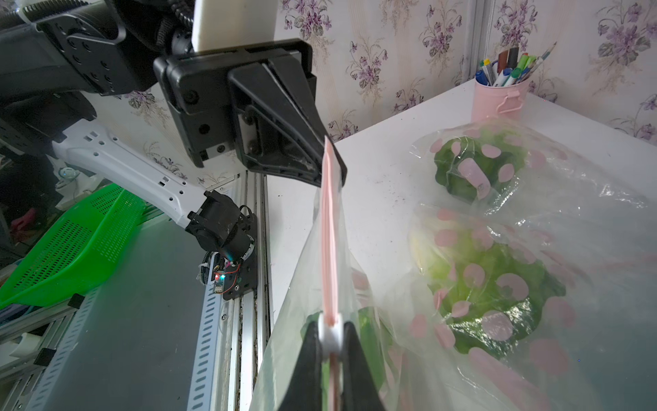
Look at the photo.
Of the point at (x=491, y=111) and the point at (x=222, y=358), the more distant from the viewpoint is the point at (x=491, y=111).
In the depth comparison of the point at (x=79, y=308) and the pen cup @ (x=495, y=99), the closer one is the pen cup @ (x=495, y=99).
Between the point at (x=251, y=223) and the point at (x=555, y=156), the object deeper in the scene is the point at (x=251, y=223).
The distance of the pen cup @ (x=495, y=99) from the point at (x=555, y=156) is about 17 cm.
The estimated depth of the point at (x=160, y=395) from the camera is 38 cm.
The photo places the point at (x=84, y=360) at a depth of 47 cm.
